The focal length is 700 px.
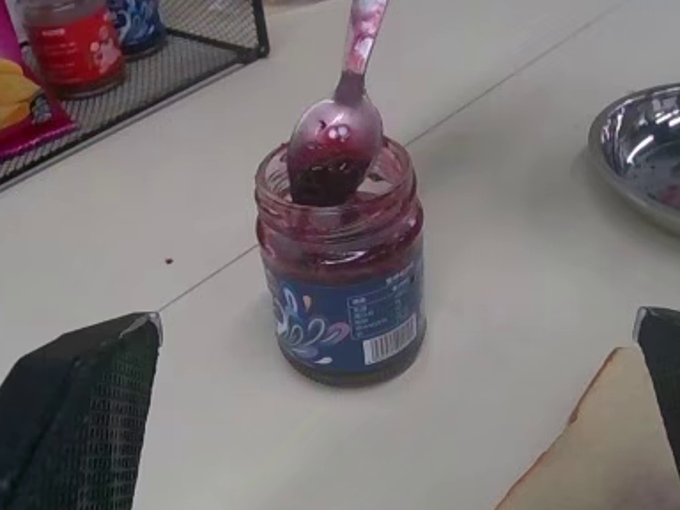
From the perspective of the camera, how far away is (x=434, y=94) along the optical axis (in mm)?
440

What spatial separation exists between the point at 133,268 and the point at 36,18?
220 mm

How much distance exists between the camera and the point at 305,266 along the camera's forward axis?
0.734ft

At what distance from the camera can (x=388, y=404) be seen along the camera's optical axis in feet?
0.82

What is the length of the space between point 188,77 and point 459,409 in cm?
34.1

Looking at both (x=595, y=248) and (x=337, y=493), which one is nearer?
(x=337, y=493)

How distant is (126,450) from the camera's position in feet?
0.28

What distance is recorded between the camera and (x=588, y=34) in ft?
1.61

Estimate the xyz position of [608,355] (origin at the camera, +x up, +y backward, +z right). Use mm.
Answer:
(-37, -259, 99)

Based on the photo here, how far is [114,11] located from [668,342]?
19.30 inches

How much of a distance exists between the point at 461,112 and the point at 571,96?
2.62 inches

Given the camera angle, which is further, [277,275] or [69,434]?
[277,275]

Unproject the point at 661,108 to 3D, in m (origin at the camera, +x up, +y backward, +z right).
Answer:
(0.074, -0.356, 0.163)

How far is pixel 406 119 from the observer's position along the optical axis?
0.42 metres

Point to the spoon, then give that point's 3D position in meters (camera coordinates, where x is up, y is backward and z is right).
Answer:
(351, 94), at (0.050, -0.220, 0.004)

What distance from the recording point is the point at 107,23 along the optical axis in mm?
469

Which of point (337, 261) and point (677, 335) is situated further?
point (337, 261)

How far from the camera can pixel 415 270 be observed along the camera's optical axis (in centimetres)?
24.0
